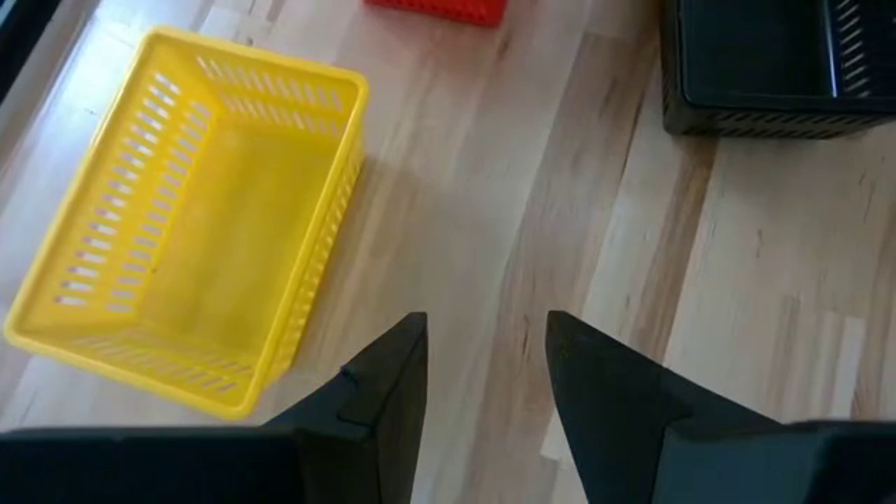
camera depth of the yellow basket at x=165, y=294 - 24.7 centimeters.
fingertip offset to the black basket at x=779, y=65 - Right 17.6 centimeters, up 7.1 centimeters, forward 18.2 centimeters.
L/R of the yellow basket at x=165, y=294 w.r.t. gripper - Left.
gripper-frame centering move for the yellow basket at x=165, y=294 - Left 16.8 centimeters, down 4.9 centimeters.
